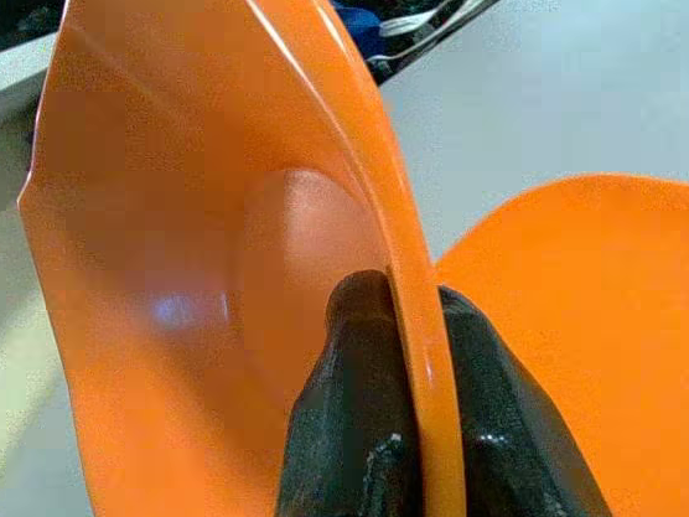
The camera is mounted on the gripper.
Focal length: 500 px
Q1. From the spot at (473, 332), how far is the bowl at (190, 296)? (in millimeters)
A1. 129

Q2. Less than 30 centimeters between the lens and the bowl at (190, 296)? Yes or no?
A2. Yes.

